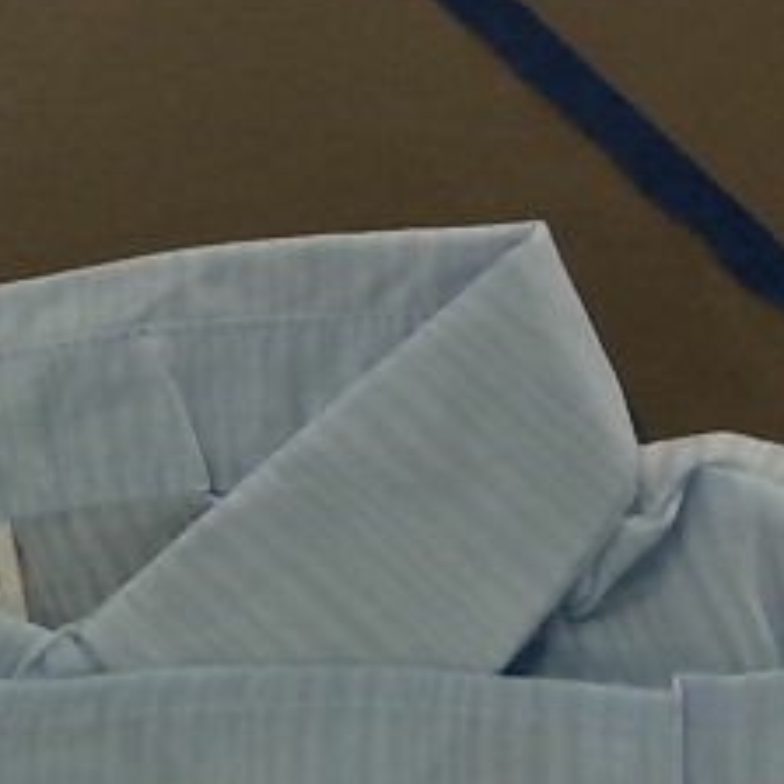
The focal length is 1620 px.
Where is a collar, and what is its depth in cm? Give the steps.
Pixel: (390, 404)
Opposite edges: (11, 286), (36, 674)
Apparent size = √((36 - 11)² + (674 - 286)²) = 389 px
True size ≈ 6.9 cm
Depth = focal length × true size / apparent size = 1620 × 6.9 / 389 = 28.7 cm
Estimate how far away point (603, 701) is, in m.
0.274
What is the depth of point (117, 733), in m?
0.285
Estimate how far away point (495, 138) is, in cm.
28.1
